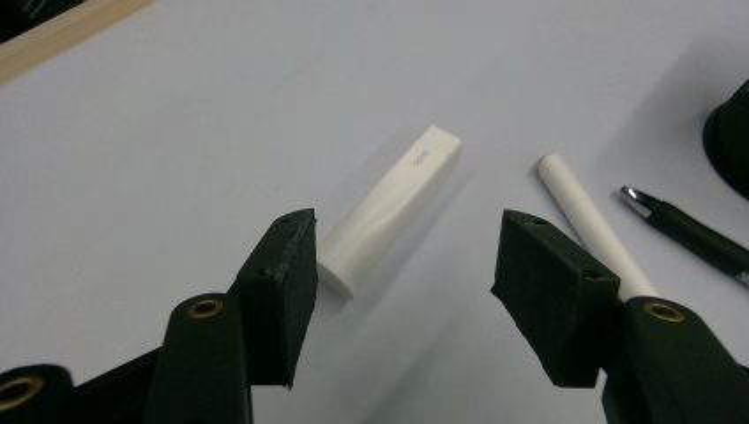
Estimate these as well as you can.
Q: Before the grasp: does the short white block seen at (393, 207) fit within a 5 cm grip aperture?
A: yep
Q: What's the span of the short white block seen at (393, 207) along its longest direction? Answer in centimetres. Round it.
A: 9 cm or so.
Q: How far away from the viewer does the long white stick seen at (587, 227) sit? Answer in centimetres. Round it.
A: That's 17 cm.
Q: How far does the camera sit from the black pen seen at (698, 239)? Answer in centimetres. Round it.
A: About 16 cm.
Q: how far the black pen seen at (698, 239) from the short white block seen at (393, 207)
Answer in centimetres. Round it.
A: That's roughly 13 cm.
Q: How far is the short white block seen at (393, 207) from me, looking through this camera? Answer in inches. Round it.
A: Maybe 6 in.
